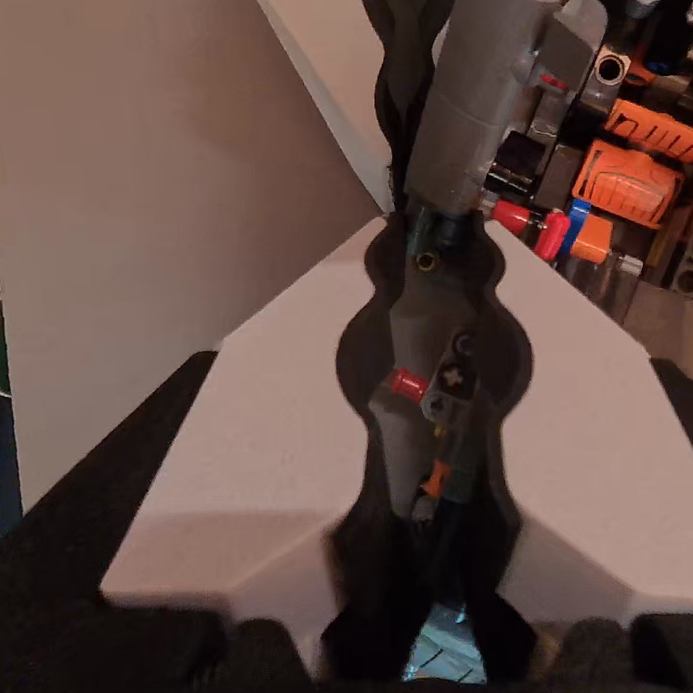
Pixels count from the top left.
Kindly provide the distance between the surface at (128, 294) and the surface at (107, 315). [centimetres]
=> 0.8
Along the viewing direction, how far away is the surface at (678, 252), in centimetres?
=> 13.4
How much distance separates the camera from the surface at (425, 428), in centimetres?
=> 18.0
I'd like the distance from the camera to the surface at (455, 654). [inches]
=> 6.0
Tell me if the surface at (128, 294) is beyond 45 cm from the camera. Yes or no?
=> No
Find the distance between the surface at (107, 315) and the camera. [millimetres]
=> 192
